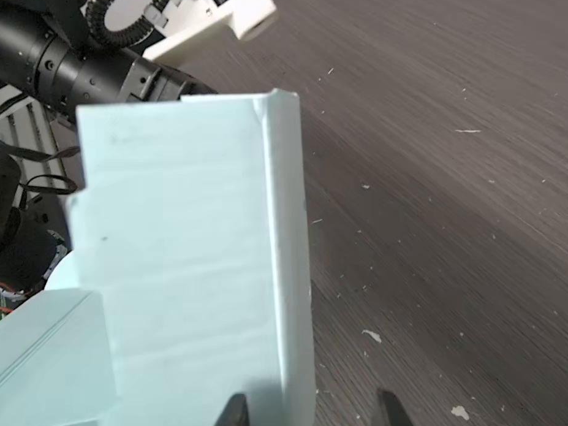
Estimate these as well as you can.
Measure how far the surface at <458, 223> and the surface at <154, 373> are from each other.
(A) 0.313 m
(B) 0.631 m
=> (A) 0.313 m
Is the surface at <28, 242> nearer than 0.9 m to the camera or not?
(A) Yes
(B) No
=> (A) Yes
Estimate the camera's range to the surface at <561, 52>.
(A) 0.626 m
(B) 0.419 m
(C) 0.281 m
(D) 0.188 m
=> (B) 0.419 m
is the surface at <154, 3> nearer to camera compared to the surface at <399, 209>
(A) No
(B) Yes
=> (B) Yes
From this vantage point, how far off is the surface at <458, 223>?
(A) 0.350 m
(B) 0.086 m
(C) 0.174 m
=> (A) 0.350 m
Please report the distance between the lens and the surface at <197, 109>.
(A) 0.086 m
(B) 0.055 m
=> (A) 0.086 m
